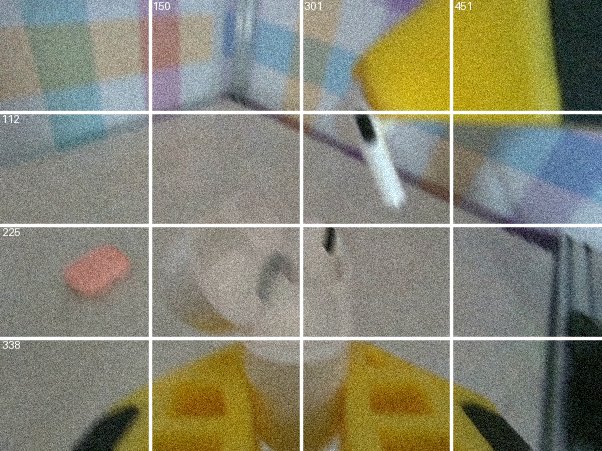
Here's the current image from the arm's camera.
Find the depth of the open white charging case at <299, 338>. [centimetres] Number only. 6.7
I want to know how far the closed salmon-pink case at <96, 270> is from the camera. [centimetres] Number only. 37.8
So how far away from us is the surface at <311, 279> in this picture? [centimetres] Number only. 8.4
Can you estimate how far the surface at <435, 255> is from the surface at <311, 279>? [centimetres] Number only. 49.9
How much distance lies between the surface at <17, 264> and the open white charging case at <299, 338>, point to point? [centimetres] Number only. 43.6
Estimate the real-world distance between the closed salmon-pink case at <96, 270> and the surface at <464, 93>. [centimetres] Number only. 39.3
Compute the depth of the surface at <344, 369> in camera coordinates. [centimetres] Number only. 6.7
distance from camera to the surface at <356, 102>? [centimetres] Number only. 8.8
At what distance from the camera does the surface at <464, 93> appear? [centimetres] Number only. 7.5
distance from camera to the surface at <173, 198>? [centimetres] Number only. 52.1
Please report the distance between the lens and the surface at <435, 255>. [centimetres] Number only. 53.9
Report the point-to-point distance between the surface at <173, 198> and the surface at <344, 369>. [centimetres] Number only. 49.4
